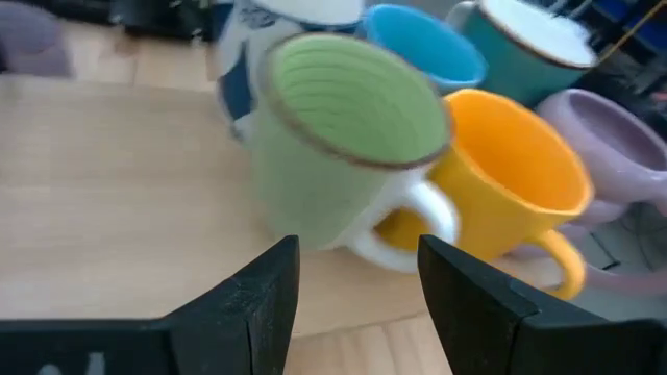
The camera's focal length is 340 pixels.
> Hit the handle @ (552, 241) sideways toward the farthest side edge of the frame. Which way is that, right or left?
[A] right [B] left
B
> With a depth crop keeping only points farther than some threshold, which of the blue mug @ (399, 27) or the handle could be kept while the other is removed?
[A] the handle [B] the blue mug
B
> Pick true or false: the green mug @ (350, 136) is to the right of the handle.
[A] true [B] false
B
> To bring the camera into contact with one of the blue mug @ (399, 27) or the handle, which needs more travel?
[A] the handle [B] the blue mug
B
